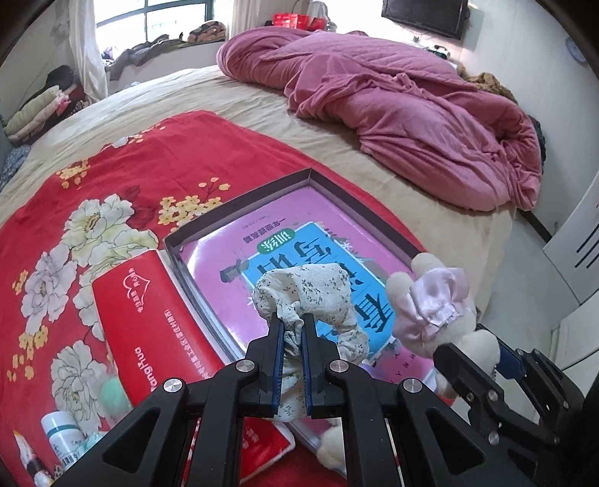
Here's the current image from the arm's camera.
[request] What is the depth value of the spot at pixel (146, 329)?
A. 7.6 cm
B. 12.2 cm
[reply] B
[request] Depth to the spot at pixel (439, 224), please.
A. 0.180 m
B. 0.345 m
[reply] B
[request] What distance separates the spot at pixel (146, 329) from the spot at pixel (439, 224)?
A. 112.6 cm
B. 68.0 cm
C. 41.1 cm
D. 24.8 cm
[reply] C
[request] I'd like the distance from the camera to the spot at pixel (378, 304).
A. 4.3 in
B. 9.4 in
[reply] B
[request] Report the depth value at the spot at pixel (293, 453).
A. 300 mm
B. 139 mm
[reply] B
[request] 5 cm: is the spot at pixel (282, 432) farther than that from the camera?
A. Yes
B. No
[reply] A
